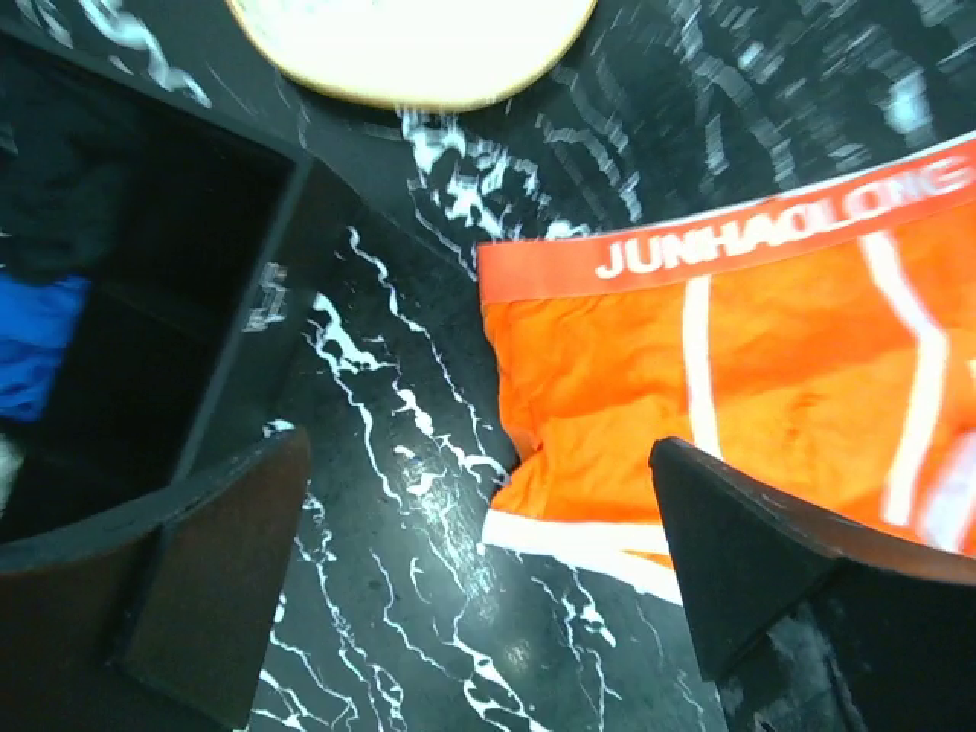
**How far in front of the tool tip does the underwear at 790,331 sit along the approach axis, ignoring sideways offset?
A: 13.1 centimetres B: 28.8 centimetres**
A: 13.1 centimetres

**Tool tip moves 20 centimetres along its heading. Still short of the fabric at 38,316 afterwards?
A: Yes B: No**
B: No

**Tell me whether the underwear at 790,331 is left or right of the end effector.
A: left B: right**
B: right

